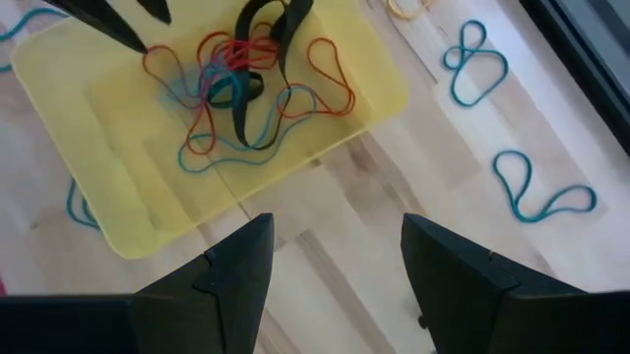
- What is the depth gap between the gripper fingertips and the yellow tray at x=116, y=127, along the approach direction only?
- 19.8cm along the approach axis.
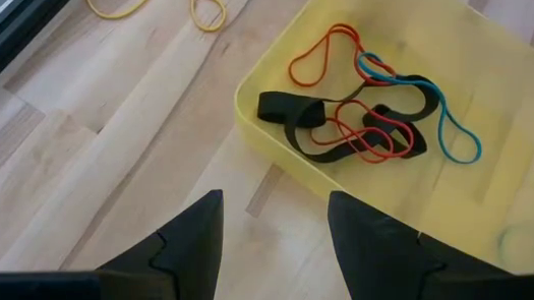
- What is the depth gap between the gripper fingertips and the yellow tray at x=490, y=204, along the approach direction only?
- 15.4cm along the approach axis.
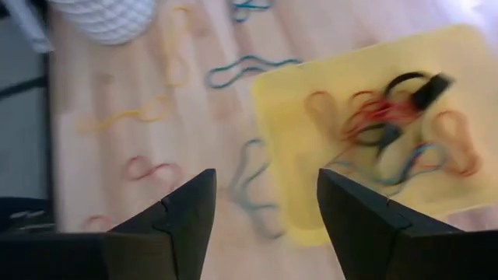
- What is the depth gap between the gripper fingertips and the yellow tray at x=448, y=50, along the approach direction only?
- 25.8cm along the approach axis.
